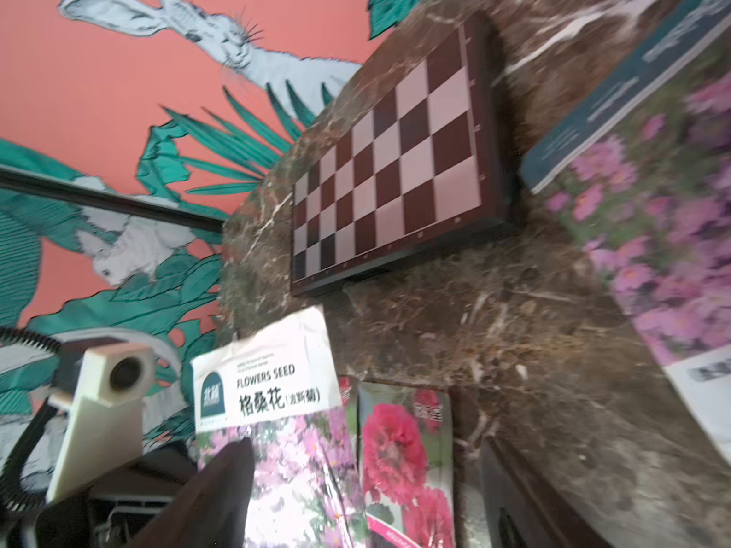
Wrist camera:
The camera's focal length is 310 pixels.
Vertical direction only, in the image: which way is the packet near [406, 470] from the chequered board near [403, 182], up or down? Down.
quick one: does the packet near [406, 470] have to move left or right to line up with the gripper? Left.
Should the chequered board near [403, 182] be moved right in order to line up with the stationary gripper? No.
